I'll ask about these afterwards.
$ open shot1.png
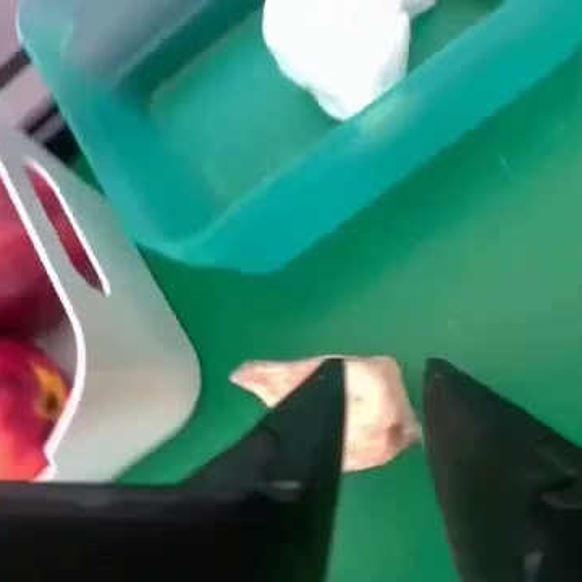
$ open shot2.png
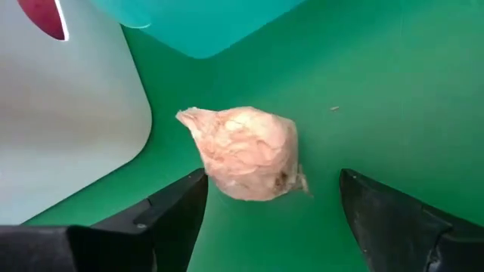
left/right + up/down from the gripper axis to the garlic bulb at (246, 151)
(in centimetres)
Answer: left by 0.9 centimetres, then up by 1.8 centimetres
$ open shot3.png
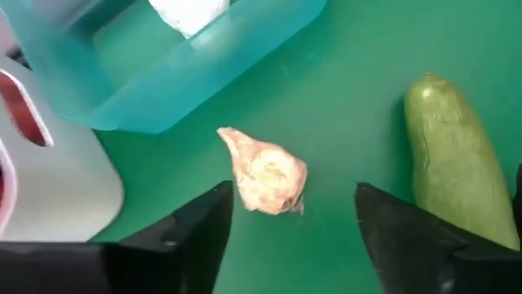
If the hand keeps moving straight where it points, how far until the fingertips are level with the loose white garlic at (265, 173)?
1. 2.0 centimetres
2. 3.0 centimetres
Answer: 2
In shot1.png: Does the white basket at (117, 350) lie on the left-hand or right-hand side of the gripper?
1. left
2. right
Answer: 1
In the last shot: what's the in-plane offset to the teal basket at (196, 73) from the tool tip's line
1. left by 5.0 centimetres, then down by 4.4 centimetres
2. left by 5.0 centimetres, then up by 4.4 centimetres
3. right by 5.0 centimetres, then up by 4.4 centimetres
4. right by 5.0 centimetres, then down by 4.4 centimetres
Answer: 2
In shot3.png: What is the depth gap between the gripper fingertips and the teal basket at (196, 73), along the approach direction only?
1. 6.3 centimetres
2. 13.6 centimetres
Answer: 1
